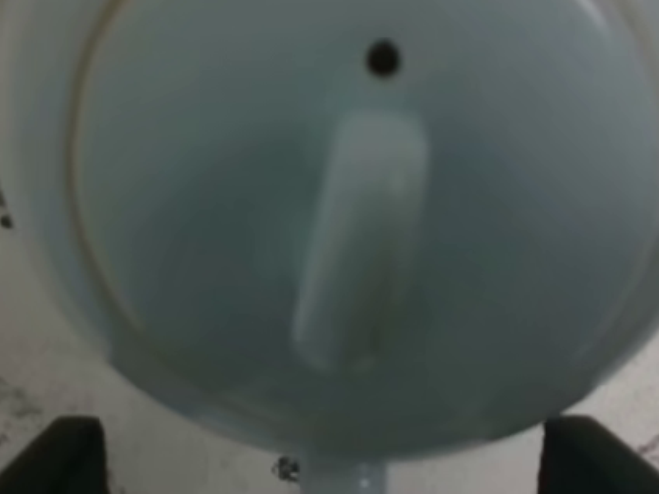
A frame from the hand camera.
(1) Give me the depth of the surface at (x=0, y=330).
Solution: Looks like 169 mm.
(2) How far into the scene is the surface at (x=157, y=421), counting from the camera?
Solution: 176 mm or so.
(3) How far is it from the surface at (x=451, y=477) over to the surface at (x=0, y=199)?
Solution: About 96 mm.
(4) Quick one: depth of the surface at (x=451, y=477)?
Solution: About 180 mm from the camera.
